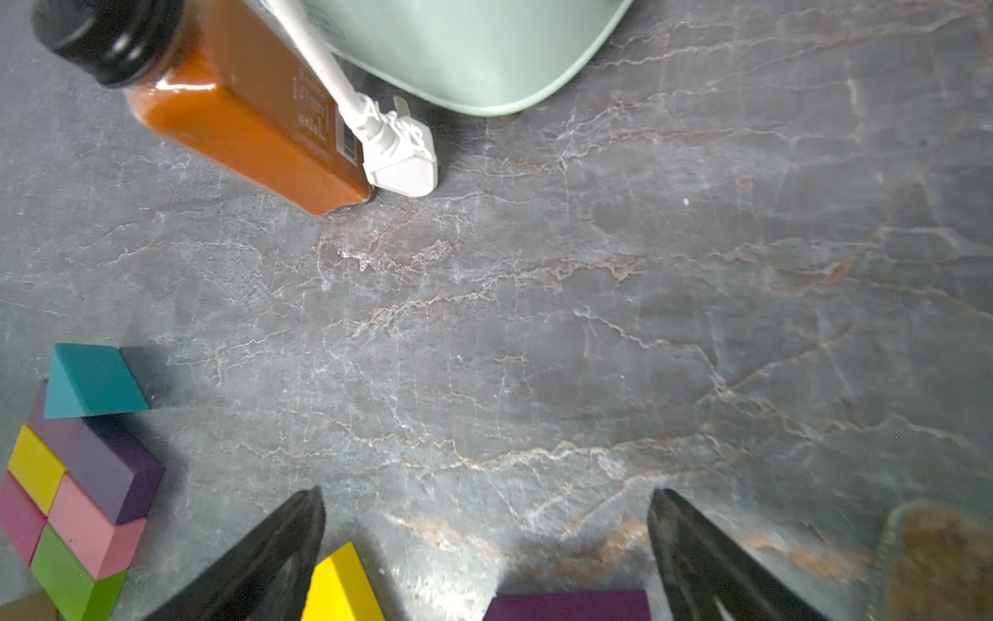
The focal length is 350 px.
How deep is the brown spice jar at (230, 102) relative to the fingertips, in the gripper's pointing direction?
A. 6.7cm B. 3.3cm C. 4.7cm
A.

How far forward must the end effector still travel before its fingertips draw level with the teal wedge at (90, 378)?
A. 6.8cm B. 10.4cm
B.

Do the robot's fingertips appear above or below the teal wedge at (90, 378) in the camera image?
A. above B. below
B.

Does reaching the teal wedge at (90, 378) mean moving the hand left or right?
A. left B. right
A.

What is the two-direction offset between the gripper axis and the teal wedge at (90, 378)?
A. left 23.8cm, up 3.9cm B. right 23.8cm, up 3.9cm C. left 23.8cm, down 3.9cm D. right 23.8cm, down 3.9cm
C.

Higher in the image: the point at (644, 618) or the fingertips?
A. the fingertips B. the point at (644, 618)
A.

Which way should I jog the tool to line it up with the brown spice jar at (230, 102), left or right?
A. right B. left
B.

